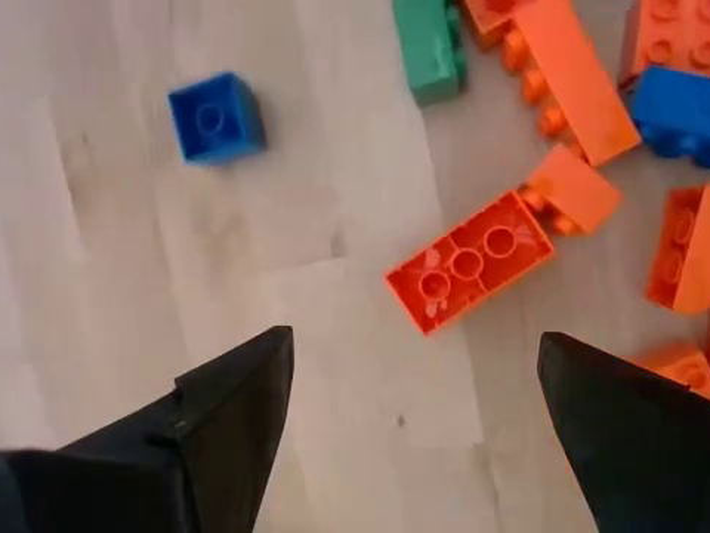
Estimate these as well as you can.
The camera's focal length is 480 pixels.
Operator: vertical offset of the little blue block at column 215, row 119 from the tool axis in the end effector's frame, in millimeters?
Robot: up 46 millimeters
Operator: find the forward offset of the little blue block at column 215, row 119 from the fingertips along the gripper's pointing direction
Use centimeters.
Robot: approximately 12.9 centimeters
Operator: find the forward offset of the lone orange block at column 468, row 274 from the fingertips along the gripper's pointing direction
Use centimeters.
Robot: approximately 8.8 centimeters
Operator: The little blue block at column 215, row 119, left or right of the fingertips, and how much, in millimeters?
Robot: left 85 millimeters
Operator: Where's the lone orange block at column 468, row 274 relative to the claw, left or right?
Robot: right
